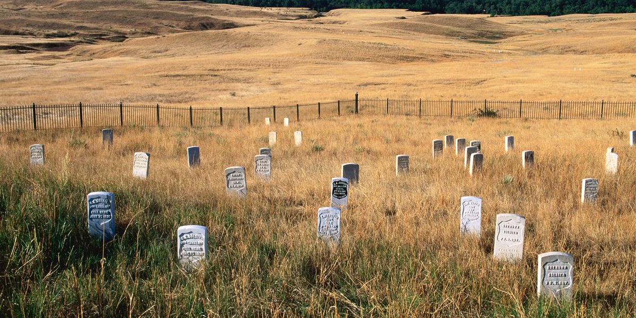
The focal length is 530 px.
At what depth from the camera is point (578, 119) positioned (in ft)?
80.4

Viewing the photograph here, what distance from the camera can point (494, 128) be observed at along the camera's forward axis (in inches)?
846

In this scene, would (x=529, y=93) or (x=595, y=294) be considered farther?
(x=529, y=93)

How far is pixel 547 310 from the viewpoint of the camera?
14.2 ft

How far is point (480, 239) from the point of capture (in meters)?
6.56

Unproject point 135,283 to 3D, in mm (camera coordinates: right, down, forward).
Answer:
(-1649, 1126, 4770)

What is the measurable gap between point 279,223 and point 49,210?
2764 millimetres

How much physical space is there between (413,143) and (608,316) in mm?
12502

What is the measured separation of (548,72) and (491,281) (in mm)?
50625

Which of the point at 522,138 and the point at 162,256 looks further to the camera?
the point at 522,138

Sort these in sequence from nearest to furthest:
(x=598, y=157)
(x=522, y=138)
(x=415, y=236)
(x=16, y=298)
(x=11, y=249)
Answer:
1. (x=16, y=298)
2. (x=11, y=249)
3. (x=415, y=236)
4. (x=598, y=157)
5. (x=522, y=138)

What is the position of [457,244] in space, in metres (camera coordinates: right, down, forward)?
(1.65, 1.01, 6.22)

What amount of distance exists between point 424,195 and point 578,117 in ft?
67.4

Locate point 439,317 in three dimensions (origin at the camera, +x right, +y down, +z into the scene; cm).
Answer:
(100, 131, 434)

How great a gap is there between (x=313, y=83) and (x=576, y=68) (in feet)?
89.7

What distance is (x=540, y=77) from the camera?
150 ft

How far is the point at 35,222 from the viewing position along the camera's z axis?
18.8 feet

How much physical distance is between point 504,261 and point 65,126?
19.7 meters

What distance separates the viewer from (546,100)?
31.3 m

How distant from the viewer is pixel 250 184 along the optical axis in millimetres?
9758

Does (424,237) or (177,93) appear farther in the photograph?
(177,93)

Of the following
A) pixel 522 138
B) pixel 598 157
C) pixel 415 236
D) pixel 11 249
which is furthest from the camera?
pixel 522 138

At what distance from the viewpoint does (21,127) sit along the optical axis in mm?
20750
